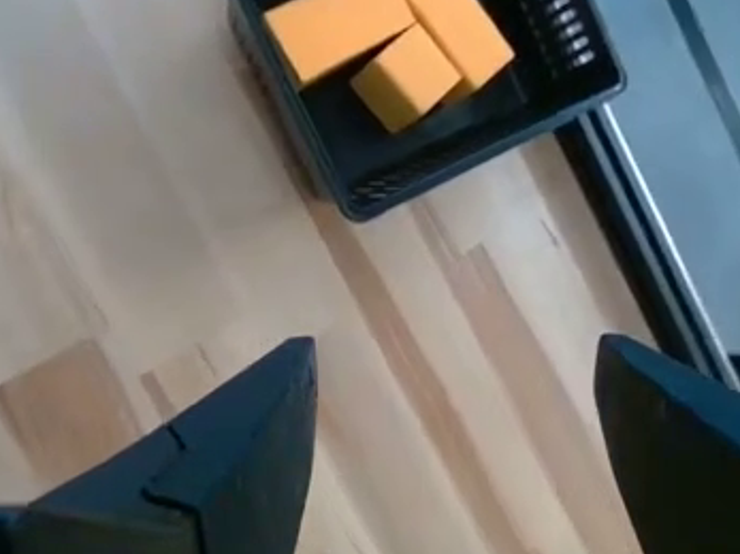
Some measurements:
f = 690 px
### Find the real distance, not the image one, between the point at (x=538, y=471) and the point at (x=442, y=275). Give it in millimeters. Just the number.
106

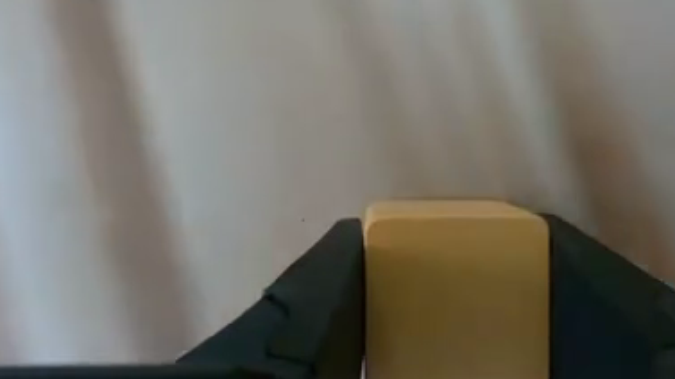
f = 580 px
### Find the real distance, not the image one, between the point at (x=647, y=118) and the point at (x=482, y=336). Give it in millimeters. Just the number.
60

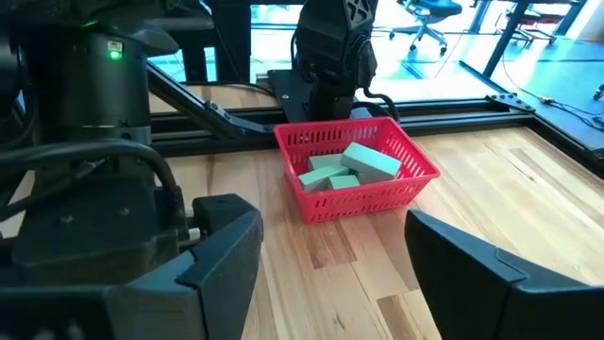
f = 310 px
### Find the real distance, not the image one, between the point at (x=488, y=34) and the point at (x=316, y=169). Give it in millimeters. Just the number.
4225

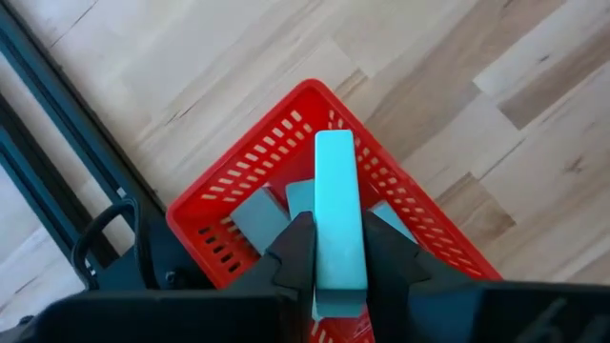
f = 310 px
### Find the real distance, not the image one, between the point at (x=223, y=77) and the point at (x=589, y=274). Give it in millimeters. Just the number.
272

